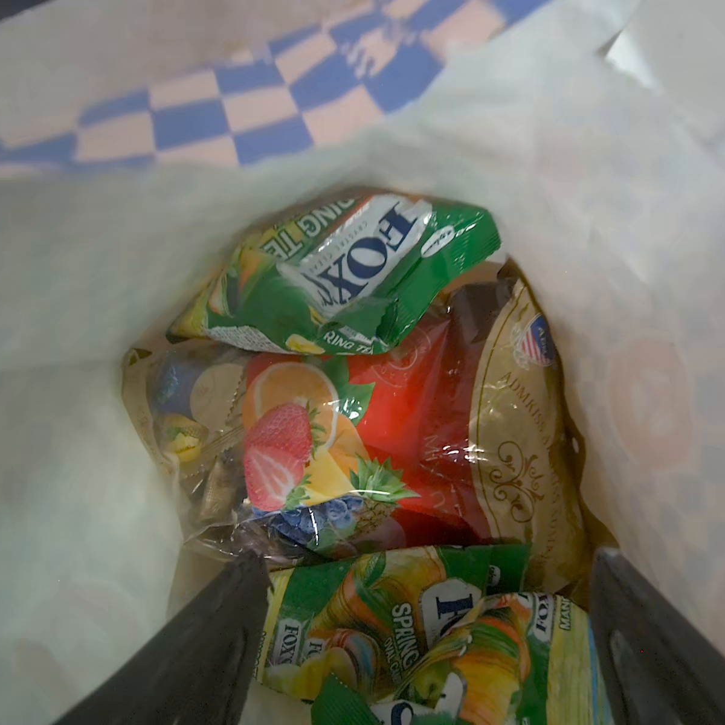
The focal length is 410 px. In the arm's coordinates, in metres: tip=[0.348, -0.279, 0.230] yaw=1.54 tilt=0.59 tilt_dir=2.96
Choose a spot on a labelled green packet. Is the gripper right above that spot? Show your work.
Labelled green packet: at (330, 283)
Where the gripper would land: (401, 485)
Gap right in the image ≈ -0.033 m
Gap up in the image ≈ 0.086 m
Image right, in the arm's axes = (cos(yaw), sin(yaw)) = (cos(1.54), sin(1.54)) = (0.031, 1.000)
Image up, in the arm's axes = (-sin(yaw), cos(yaw)) = (-1.000, 0.031)
Move = gap right * image right + gap up * image up = -0.033 * (0.031, 1.000) + 0.086 * (-1.000, 0.031) = (-0.087, -0.030) m
New position = tip + move = (0.348, -0.279) + (-0.087, -0.030) = (0.261, -0.309) m
Length of the move = sqrt((-0.087)^2 + (-0.030)^2) = 0.092 m
Lined up (within 0.02 m)? 0.092 >= 0.02, so no
